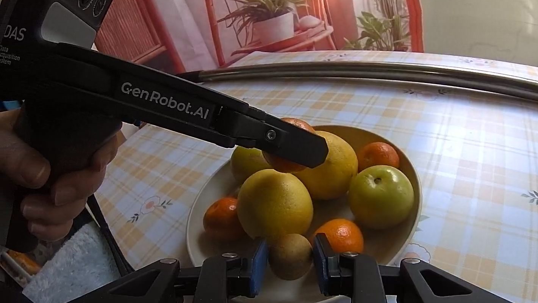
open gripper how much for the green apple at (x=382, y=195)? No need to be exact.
5 centimetres
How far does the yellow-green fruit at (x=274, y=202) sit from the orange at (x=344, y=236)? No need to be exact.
5 centimetres
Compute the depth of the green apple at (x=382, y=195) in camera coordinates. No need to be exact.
18 centimetres
